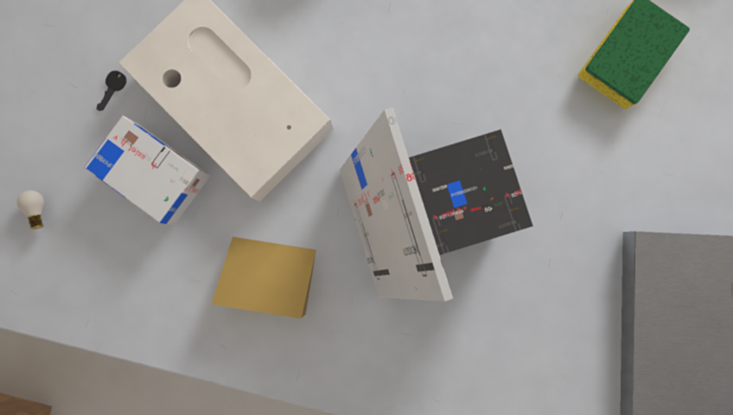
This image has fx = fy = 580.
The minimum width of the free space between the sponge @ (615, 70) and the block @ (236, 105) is 24.6 cm.
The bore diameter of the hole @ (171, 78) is 1.8 cm.
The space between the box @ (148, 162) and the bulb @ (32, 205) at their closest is 5.9 cm.
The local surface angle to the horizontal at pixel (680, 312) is 0°.
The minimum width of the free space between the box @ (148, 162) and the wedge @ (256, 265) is 5.3 cm.
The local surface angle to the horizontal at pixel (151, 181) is 0°.
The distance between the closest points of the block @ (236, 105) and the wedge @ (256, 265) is 3.8 cm.
